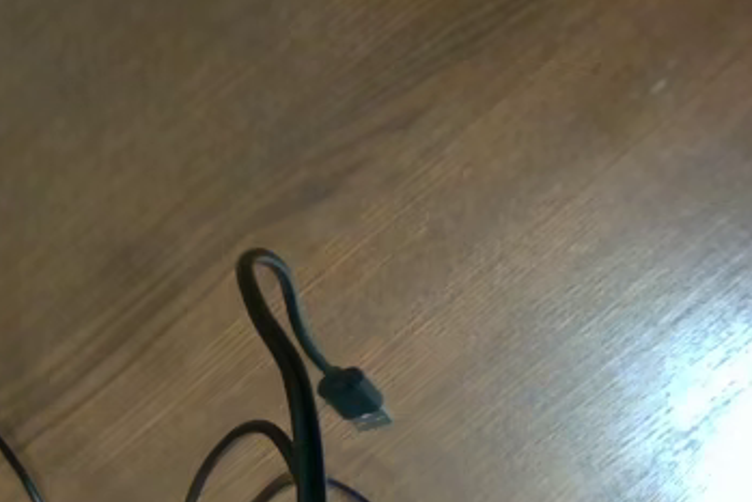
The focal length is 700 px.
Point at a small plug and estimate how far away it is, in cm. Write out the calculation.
Pixel: (347, 388)
Endpoints: (330, 373), (383, 426)
Apparent size = √((383 - 330)² + (426 - 373)²) = 75 px
True size ≈ 3.6 cm
Depth = focal length × true size / apparent size = 700 × 3.6 / 75 = 33.6 cm
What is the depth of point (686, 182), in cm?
32.9
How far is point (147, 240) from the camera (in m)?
0.325
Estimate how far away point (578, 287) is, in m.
0.328
